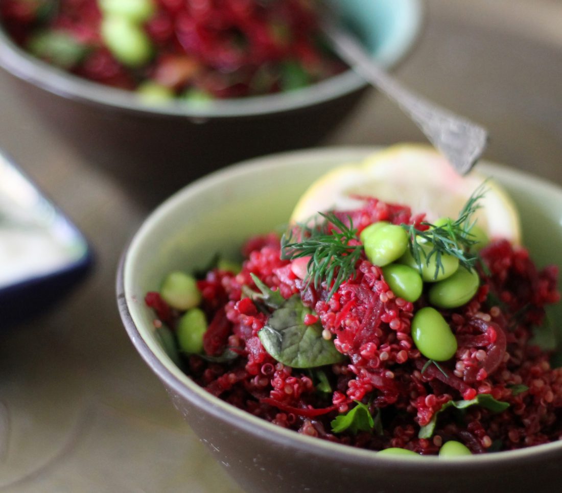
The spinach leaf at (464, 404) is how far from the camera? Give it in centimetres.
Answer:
around 24.9 centimeters
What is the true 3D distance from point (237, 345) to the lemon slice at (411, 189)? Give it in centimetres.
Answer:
around 7.8 centimeters
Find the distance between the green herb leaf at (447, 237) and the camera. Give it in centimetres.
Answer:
around 25.7 centimeters
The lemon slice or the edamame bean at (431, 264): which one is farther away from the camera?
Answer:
the lemon slice
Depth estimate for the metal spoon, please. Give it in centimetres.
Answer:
around 32.6 centimeters
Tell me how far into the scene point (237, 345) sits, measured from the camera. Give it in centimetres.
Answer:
around 26.7 centimeters
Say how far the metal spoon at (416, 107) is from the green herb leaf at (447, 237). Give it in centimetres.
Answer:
around 8.1 centimeters
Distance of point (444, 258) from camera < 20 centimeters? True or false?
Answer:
false
